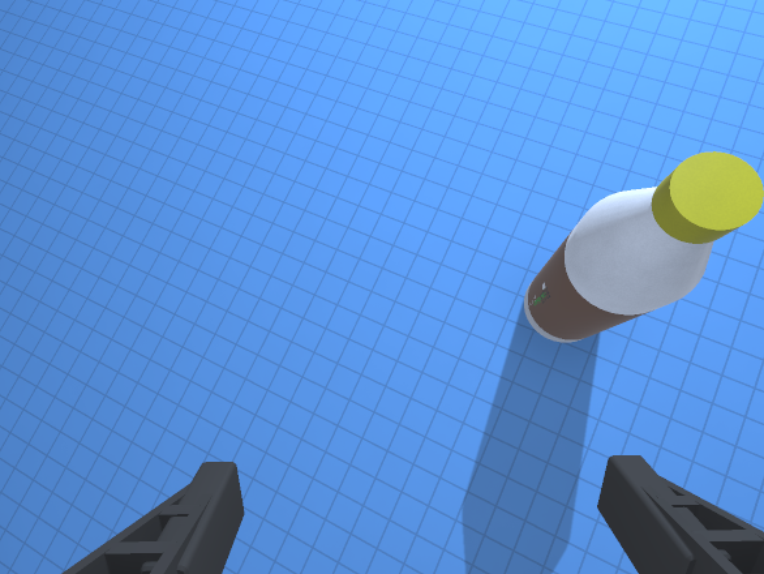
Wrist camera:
the bottle side-to-side offset from the gripper axis:
Right: 0.099m
claw tip to the spot at 618,179 distance:
0.336m
the bottle distance along gripper axis:
0.089m
TCP delta to the spot at 89,218:
Left: 0.292m, then up: 0.021m, then forward: 0.332m
TCP to the spot at 575,114 along tool axis:
0.310m
